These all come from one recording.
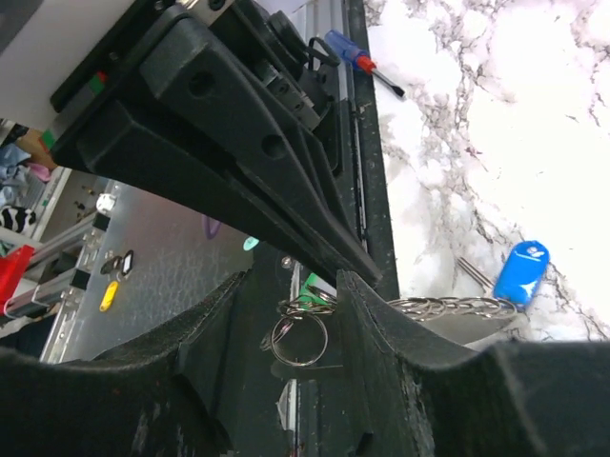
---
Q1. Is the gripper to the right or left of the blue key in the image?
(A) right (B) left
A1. (B)

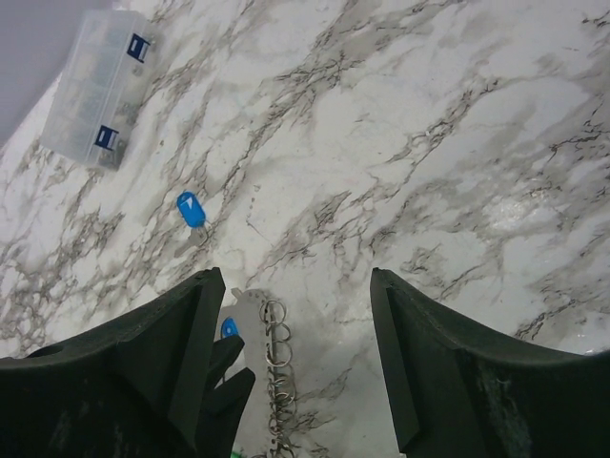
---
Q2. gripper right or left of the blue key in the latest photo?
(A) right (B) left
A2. (A)

